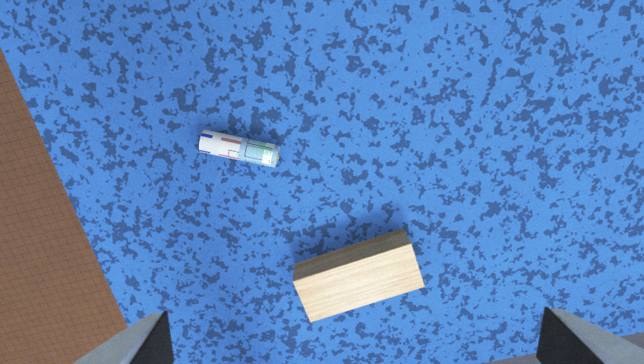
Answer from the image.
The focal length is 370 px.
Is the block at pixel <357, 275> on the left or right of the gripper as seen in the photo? Right.
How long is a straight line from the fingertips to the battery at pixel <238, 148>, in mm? Approximately 250 millimetres.
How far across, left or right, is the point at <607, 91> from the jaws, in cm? Right by 25.4 centimetres.
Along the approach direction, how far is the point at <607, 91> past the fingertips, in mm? Approximately 257 millimetres.
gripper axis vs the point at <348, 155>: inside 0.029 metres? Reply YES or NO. YES.
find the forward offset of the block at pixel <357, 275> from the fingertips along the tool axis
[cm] Approximately 22.4 centimetres.
